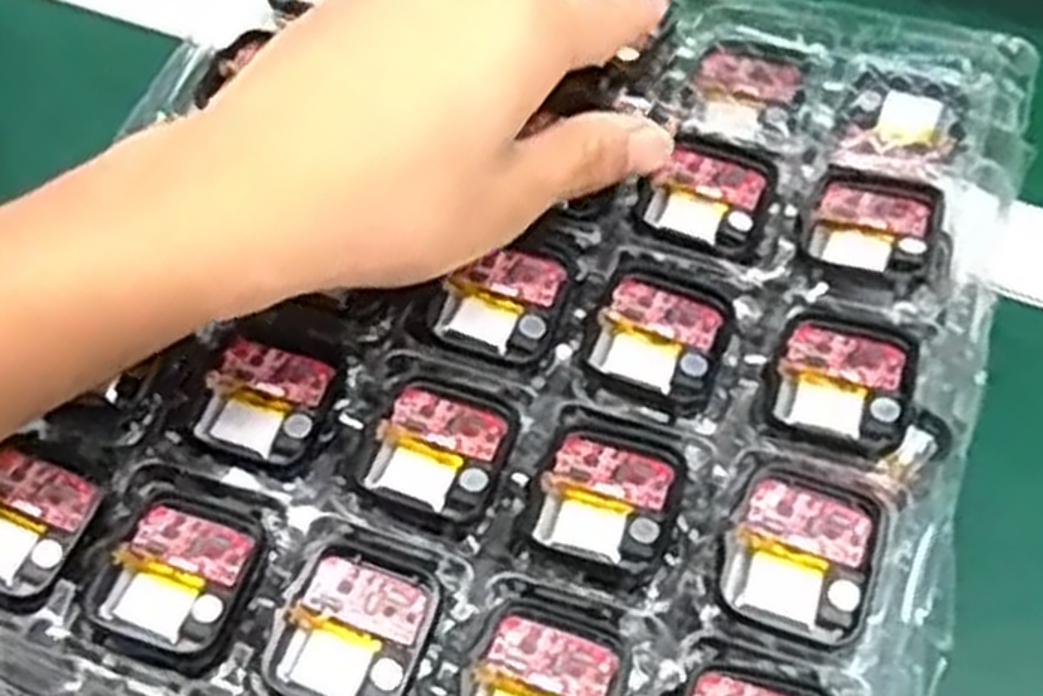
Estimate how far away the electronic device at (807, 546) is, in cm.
29.9
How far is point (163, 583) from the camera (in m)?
0.303
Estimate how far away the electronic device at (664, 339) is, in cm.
33.4
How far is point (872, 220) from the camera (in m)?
0.339
